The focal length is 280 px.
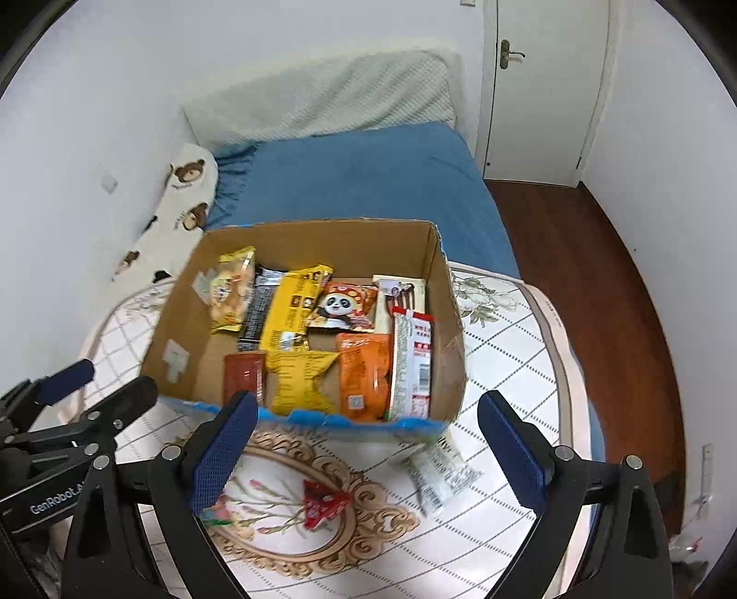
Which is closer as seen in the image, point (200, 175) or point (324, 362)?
point (324, 362)

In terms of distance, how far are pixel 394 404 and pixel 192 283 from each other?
0.305 metres

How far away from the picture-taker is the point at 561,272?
1222mm

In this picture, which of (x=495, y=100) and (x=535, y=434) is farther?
(x=495, y=100)

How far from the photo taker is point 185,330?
32.1 cm

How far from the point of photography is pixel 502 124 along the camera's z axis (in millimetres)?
1262

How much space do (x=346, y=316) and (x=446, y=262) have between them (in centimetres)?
13.0

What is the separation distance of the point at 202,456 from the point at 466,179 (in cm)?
115.1

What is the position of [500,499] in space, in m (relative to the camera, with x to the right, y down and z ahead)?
(0.151, 0.214, 0.249)

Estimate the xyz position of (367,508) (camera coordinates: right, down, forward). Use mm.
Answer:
(-1, 220, 265)

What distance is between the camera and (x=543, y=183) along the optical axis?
1582mm

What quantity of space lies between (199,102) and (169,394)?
1610mm

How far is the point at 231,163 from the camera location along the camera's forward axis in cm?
124.5

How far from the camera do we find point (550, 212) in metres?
1.442

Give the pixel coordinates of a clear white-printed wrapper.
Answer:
[437, 470]

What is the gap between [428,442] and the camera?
0.930ft

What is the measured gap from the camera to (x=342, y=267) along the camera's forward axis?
0.405m

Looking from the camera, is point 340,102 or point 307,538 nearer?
point 307,538
